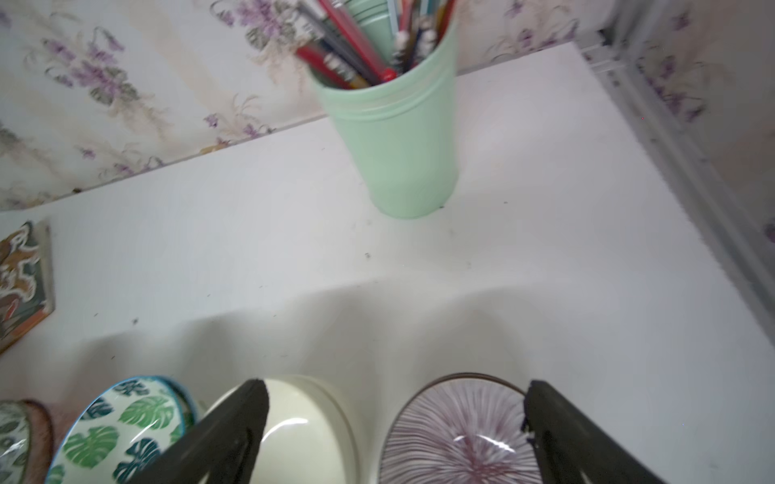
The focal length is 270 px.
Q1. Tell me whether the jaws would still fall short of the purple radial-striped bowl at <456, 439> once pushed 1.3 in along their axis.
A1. yes

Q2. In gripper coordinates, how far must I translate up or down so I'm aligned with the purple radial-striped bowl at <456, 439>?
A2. down 4.6 in

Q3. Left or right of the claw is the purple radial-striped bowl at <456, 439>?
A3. right

